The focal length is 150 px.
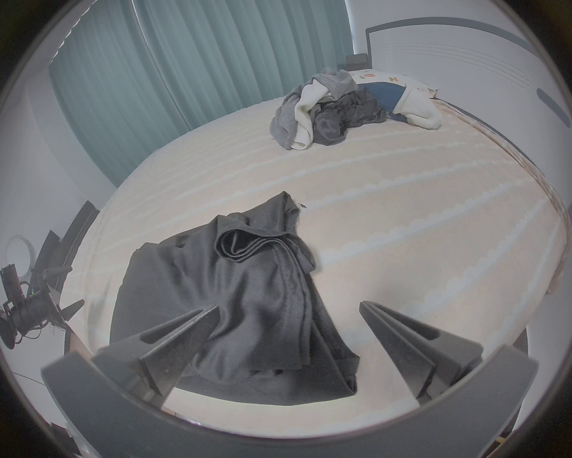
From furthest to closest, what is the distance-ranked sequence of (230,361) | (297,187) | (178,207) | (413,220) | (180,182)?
(180,182) → (178,207) → (297,187) → (413,220) → (230,361)

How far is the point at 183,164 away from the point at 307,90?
45.4 centimetres

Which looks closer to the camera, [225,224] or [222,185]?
[225,224]

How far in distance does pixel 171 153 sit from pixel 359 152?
923mm

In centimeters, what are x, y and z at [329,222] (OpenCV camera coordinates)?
(5.1, -0.8, 17.7)

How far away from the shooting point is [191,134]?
35.23 inches

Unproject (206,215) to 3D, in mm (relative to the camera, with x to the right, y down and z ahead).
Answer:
(-132, -23, 240)

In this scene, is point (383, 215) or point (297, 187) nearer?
point (383, 215)

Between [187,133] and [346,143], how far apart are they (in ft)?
4.532

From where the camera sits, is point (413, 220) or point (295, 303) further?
point (413, 220)

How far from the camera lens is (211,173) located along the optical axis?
0.336 metres

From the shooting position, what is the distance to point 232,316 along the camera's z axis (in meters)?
0.122

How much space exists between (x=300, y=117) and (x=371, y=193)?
21.1cm

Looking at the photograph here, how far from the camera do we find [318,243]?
16.4 cm

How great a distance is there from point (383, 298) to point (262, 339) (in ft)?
0.358

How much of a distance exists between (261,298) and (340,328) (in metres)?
0.073

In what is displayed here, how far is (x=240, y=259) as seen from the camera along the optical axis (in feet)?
0.486

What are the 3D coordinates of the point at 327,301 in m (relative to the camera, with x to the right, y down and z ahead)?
(0.037, 0.063, 0.127)

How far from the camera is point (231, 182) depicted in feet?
0.931

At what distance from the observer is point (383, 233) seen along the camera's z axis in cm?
15.1

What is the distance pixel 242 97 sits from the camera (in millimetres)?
1125

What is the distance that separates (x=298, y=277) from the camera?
137 millimetres

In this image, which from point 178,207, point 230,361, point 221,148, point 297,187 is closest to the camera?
point 230,361
